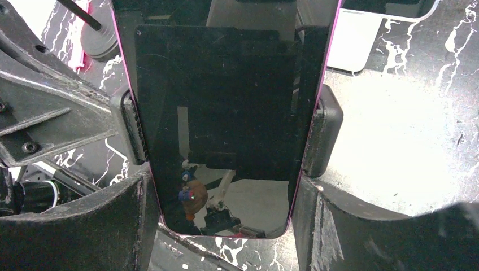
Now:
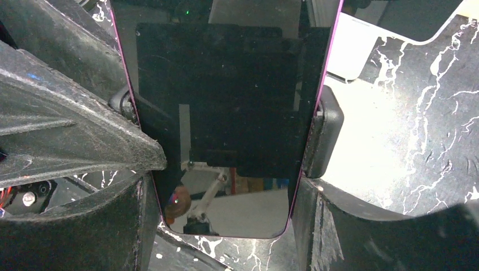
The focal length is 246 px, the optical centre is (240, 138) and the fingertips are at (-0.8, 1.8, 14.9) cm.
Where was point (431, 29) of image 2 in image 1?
[426, 2]
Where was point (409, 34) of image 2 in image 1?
[406, 13]
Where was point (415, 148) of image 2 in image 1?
[441, 132]
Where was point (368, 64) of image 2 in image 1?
[373, 53]
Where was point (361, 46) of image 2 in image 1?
[364, 37]
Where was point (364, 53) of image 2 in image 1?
[368, 43]
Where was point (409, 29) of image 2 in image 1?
[404, 9]
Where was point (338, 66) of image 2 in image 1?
[341, 60]
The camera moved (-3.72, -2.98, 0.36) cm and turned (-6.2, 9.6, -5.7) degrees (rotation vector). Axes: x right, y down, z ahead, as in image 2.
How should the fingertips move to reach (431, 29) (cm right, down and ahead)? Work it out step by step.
In image 1: (426, 2)
Lens distortion: small
Corrected for the turn = (426, 2) rotated by (6.2, -9.6, 5.7) degrees = (389, -1)
Disparity in x = 389 - 431 = -42 px
Pixels from centre = 389 - 240 = 149 px
Depth = (focal length * move right - pixels from centre * move ahead) / disparity = (246 * (-3.72) - 149 * 0.36) / (-42) = (-915.12 - 53.64) / (-42) = -968.76 / (-42) = 23.1 cm
Right of the camera ~ 18.3 cm
Down from the camera ~ -10.4 cm
From the fingertips = (right, down, depth) - fingertips = (18.3, -10.4, 23.1) - (-0.8, 1.8, 14.9) = (19.1, -12.2, 8.2) cm
Between the fingers? no
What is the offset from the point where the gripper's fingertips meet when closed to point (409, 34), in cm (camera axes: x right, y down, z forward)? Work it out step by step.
In image 1: (406, 13)
Lens distortion: small
Corrected for the turn = (406, 13) rotated by (6.2, -9.6, 5.7) degrees = (371, 7)
Disparity in x = 371 - 409 = -38 px
Pixels from centre = 371 - 240 = 131 px
Depth = (focal length * move right - pixels from centre * move ahead) / disparity = (246 * (-3.72) - 131 * 0.36) / (-38) = (-915.12 - 47.16) / (-38) = -962.28 / (-38) = 25.3 cm
Right of the camera ~ 17.7 cm
Down from the camera ~ -10.8 cm
From the fingertips = (right, down, depth) - fingertips = (17.7, -10.8, 25.3) - (-0.8, 1.8, 14.9) = (18.5, -12.6, 10.4) cm
Between the fingers? no
